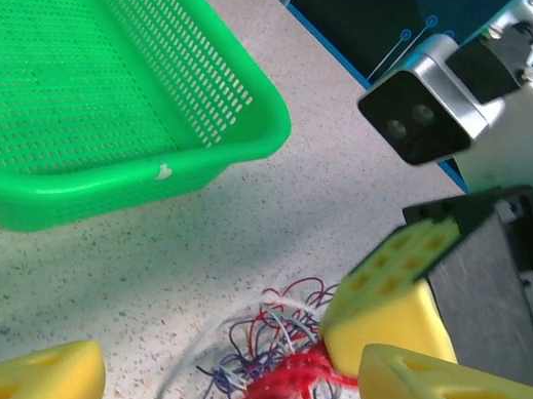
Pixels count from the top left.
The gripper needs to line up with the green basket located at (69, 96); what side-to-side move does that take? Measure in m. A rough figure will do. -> Left by 0.15 metres.
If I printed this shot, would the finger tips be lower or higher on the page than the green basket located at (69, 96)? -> Lower.
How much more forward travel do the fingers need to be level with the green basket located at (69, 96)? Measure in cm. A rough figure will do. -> Around 30 centimetres.
